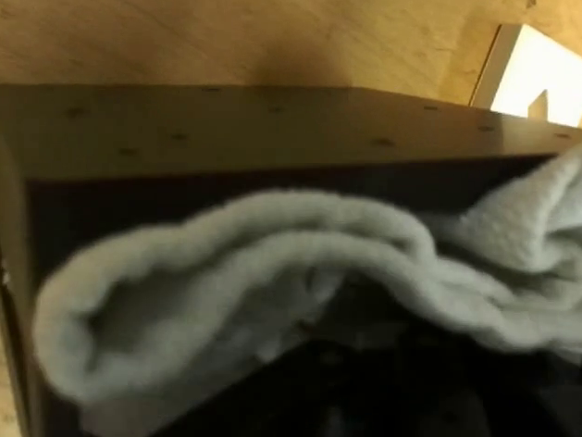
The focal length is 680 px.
Input: distance camera the cloth seen at (361, 223)
Give it in cm. Leave out the unit.
Output: 10.6
Input: What's the straight distance from pixel (422, 177) over to the cloth seen at (361, 223)? Give it in cm. Leave out the unit.
Output: 2.1
Input: Estimate how far from the lens pixel (422, 177) is. Give it in cm. Leave out the unit.
Output: 12.1
Input: pixel (291, 206) or pixel (244, 14) nearer to camera
Output: pixel (291, 206)
Input: What's nearer the camera in this picture, pixel (377, 314) or pixel (35, 56)?
Output: pixel (377, 314)
